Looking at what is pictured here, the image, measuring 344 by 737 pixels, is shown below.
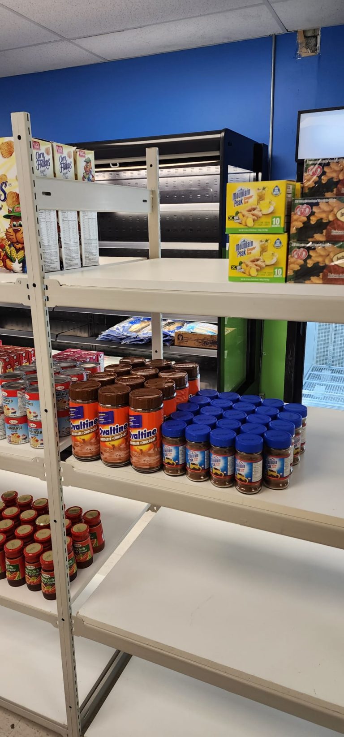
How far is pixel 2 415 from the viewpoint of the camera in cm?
160

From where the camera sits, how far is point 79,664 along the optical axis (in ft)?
6.15

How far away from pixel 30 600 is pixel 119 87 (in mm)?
4062

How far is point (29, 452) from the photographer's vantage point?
4.97ft

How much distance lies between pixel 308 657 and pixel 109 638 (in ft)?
1.86

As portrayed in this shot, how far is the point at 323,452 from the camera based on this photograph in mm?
1507

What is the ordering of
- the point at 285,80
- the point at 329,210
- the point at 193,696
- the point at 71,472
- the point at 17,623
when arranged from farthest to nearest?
the point at 285,80 > the point at 17,623 > the point at 193,696 > the point at 71,472 > the point at 329,210

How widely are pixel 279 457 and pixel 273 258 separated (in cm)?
50

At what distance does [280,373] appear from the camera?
4.18 meters

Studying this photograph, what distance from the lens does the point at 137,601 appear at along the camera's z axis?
5.06 ft

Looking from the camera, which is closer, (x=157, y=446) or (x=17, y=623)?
(x=157, y=446)

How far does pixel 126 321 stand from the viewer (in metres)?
3.92

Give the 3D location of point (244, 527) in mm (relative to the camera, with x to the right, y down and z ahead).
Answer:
(289, 631, 1929)

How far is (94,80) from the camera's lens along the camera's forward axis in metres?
4.24

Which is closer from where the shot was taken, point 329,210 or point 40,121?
point 329,210

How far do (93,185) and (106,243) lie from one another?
2573mm

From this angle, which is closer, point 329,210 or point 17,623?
point 329,210

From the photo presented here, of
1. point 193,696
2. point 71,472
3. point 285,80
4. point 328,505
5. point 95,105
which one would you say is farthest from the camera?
point 95,105

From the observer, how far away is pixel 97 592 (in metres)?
1.59

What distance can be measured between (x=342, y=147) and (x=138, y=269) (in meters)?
2.70

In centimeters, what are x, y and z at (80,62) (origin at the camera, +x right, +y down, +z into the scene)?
(-78, -262, 417)

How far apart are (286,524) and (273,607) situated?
495 millimetres

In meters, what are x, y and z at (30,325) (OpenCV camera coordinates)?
(-1.25, -0.38, 4.29)
